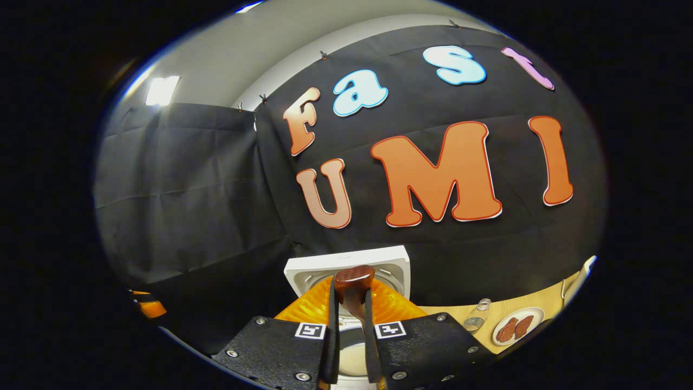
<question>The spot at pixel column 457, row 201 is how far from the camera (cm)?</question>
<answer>41.7</answer>
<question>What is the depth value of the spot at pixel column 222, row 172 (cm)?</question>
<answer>67.4</answer>
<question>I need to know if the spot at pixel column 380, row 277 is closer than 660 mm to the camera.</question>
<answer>yes</answer>
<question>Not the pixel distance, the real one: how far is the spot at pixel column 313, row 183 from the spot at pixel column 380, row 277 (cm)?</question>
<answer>53.0</answer>
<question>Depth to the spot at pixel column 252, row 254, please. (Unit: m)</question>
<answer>0.764</answer>
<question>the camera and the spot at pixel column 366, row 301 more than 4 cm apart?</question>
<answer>yes</answer>
